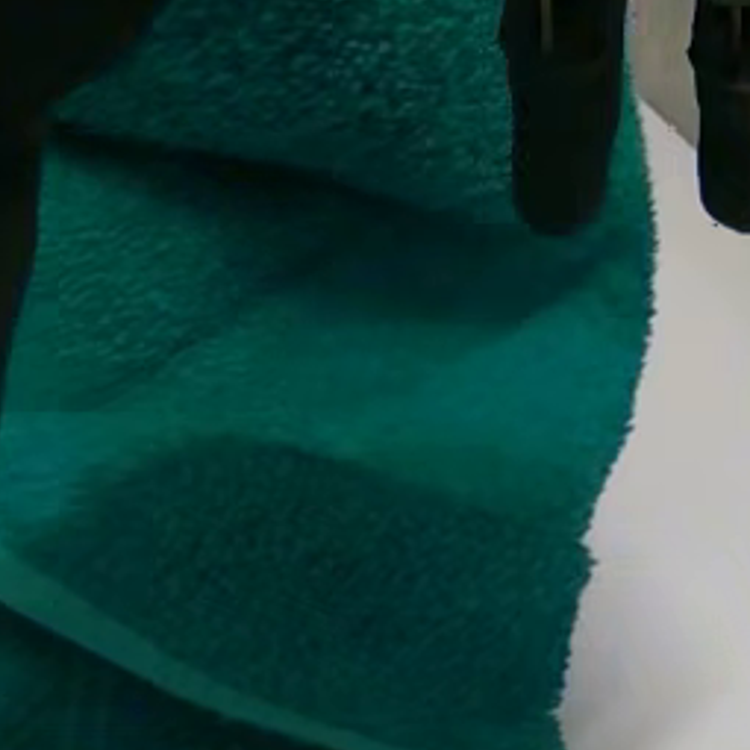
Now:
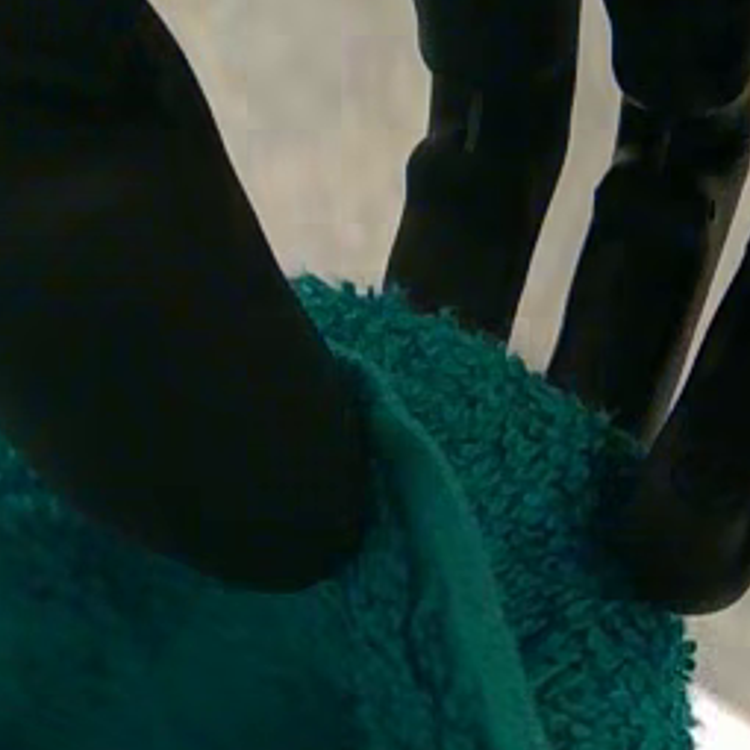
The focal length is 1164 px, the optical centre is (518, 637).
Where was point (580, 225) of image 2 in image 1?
out of view
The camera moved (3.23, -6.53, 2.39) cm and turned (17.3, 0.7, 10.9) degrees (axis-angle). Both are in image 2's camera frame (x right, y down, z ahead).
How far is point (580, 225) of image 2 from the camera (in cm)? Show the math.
Match in image 1: out of view, so can't triangulate
Depth ≈ 66.7 cm
